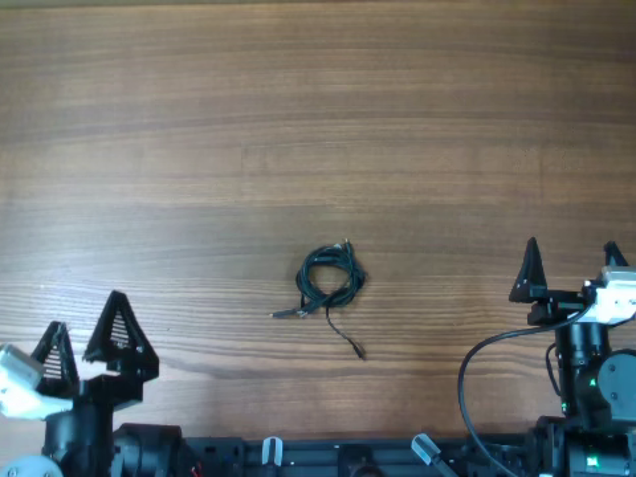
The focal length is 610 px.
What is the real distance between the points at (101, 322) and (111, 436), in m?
0.103
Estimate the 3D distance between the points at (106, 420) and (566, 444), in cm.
46.5
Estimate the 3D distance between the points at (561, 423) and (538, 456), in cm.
7.9
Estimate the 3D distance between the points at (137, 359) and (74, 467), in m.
0.103
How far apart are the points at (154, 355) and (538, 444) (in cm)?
44.8
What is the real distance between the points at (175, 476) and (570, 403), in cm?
46.0
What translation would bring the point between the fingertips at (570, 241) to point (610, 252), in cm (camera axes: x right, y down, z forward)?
4.7, 1.3, -0.3
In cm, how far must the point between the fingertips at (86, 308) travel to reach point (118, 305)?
5.1
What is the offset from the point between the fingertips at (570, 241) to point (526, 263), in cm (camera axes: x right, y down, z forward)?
-5.5, 2.6, -0.5
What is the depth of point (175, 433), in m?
0.707
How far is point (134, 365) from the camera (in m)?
0.534
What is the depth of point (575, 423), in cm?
64.0
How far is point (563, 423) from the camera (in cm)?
64.9
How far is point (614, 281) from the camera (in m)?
0.742
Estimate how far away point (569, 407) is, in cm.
66.2
